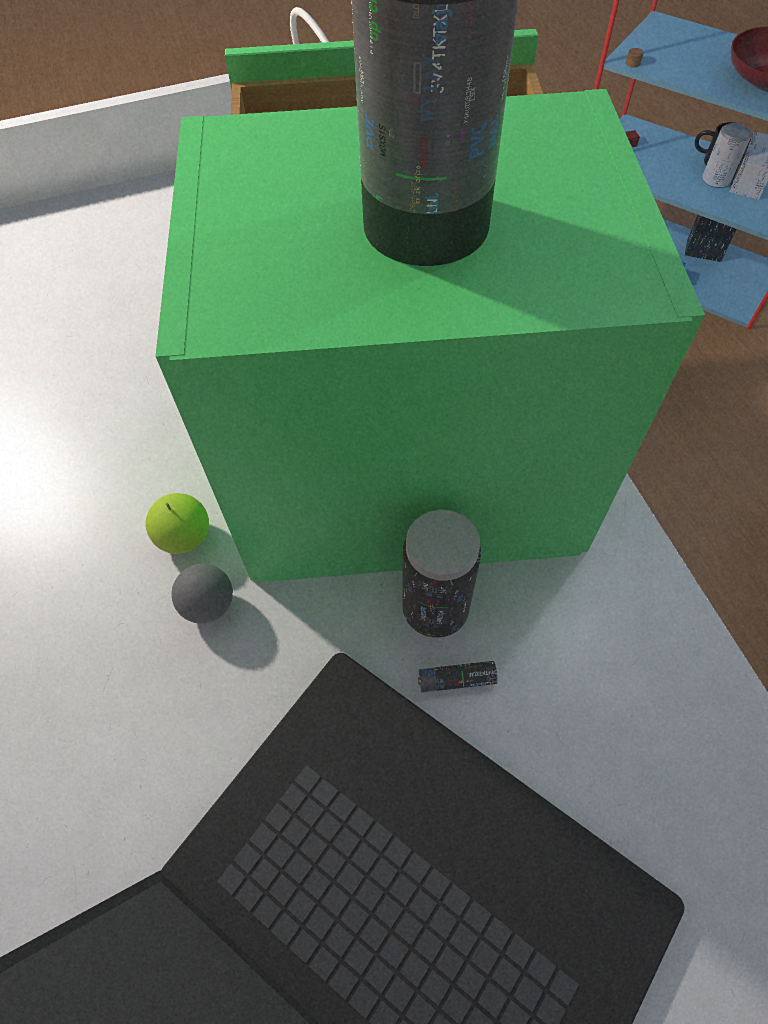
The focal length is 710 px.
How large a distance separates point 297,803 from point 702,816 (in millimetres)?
339

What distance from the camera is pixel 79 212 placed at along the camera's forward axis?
1013mm

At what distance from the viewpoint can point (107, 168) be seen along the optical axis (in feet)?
3.362

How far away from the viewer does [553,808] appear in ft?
1.927

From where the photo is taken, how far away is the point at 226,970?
510 mm

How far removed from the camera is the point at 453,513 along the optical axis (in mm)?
585

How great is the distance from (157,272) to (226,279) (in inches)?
21.32

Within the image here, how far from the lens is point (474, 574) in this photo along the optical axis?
583 millimetres

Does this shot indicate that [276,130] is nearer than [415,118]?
No

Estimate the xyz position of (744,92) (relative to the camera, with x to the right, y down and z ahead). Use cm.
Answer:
(73.9, -86.0, 145.3)

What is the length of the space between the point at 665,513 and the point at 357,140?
3.888 feet

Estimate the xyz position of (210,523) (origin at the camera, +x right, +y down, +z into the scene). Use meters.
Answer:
(-0.183, 0.012, 0.747)

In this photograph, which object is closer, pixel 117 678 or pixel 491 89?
pixel 491 89

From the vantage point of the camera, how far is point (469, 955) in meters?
0.536

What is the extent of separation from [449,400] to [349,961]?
425mm

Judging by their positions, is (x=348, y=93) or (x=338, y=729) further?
(x=348, y=93)

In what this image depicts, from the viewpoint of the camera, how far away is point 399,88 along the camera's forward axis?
14.85 inches
